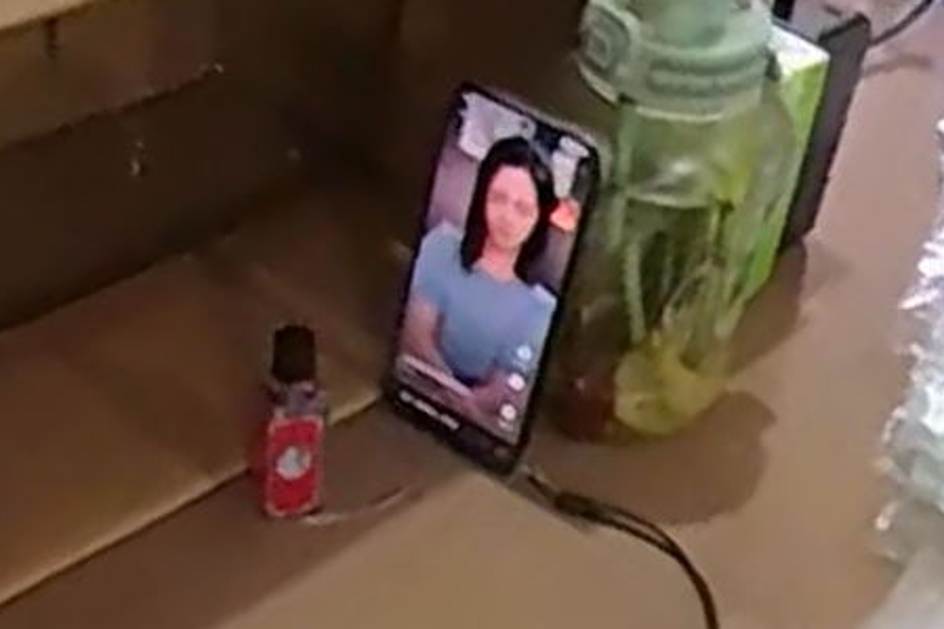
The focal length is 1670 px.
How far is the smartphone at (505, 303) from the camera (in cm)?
70.8
